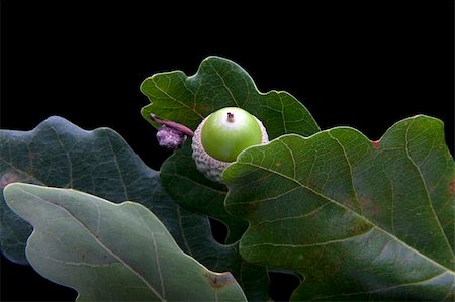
Depth of the green oak leaf at <203, 103> from the viewer? Report lengths in centimetres. Roughly is fine. Tell me briefly.
It's roughly 28 cm from the lens.
Find the depth of the acorn cap. Report lengths in centimetres. Roughly is fine. Tell me briefly.
Maybe 26 cm.
Range to the acorn at <224, 139>? Report lengths in centimetres. Roughly is fine. Tell me briefly.
I'd estimate 26 cm.
From the camera's point of view, is pixel <11, 177> more than 20 cm away? Yes or no?
Yes.
Estimate how far the acorn cap at <209, 161> lies from pixel <82, 257> in the physical scene. Report lengths in centimetres. Roughly is fine. Tell me briefly.
Around 3 cm.
Depth reading at the leaf stem? Report lengths in centimetres. Roughly is fine. Tell me briefly.
It's about 27 cm away.
how far the green oak leaf at <203, 103> from the acorn at <224, 139>
Report lengths in centimetres. Roughly is fine. Tell me briefly.
2 cm
Say the depth of pixel <438, 242>. Report lengths in centimetres. Roughly is fine. Tell me briefly.
Its depth is about 27 cm.
